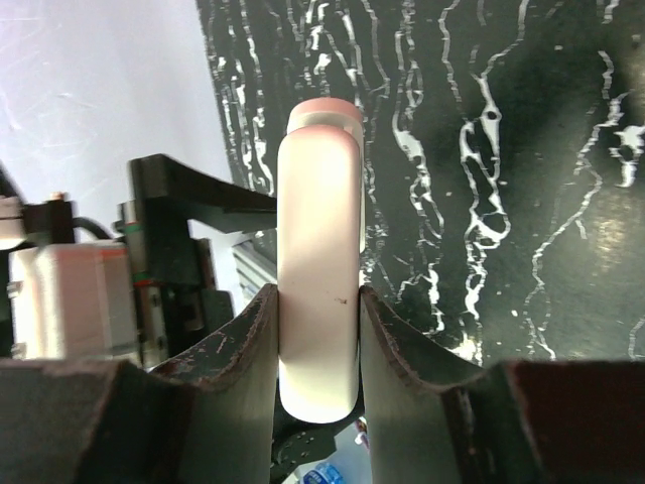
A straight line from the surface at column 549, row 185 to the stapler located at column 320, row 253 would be 14.2 centimeters long.
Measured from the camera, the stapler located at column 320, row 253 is 12.9 centimeters away.
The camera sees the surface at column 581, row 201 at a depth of 19.2 centimeters.
